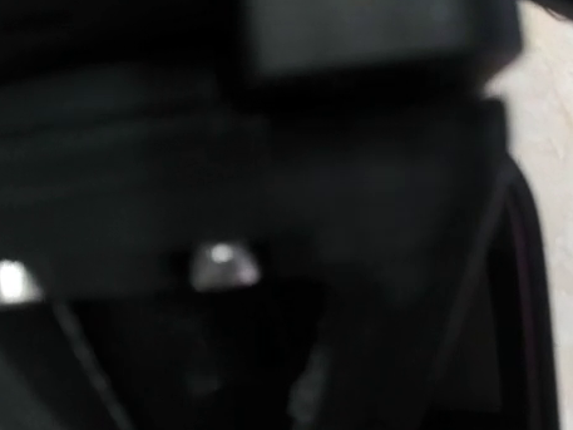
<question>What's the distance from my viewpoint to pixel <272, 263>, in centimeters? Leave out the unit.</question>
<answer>5.1</answer>
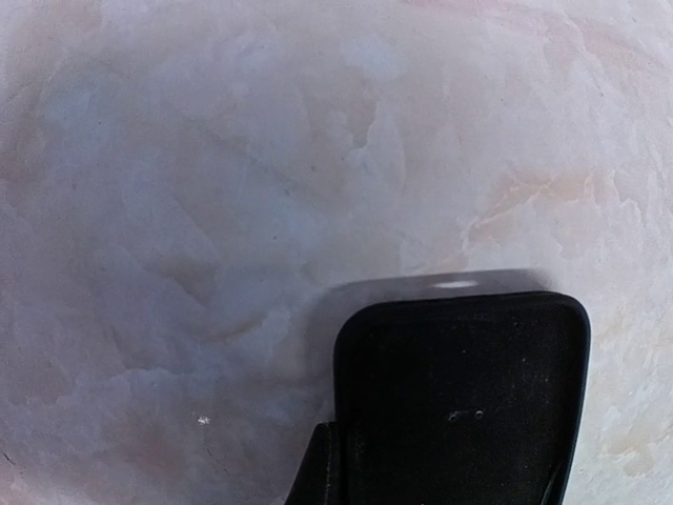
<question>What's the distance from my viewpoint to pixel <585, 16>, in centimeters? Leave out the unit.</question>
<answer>10.0</answer>
